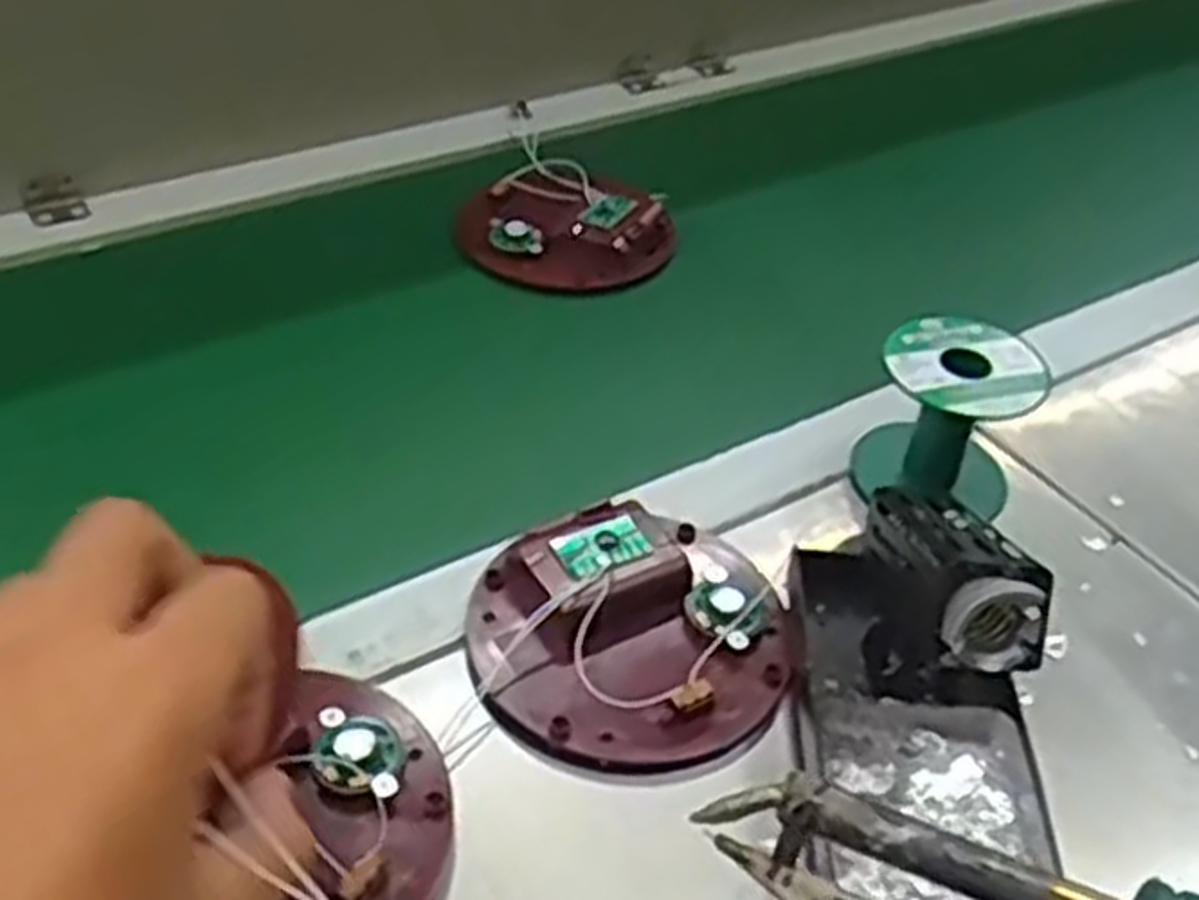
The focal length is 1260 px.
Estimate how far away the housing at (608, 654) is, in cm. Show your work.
Edges: (463, 637), (790, 637)
Actual size: about 12.5 cm
Size in the image = 790 - 463 = 327 px
Distance from the camera = focal length * actual size / size in the image = 1260 * 12.5 / 327 = 48.2 cm
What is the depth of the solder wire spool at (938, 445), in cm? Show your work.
Edges: (981, 320), (927, 496)
Actual size: about 8.1 cm
Size in the image = sqrt((981 - 927)^2 + (496 - 320)^2) = 184 px
Distance from the camera = focal length * actual size / size in the image = 1260 * 8.1 / 184 = 55.5 cm
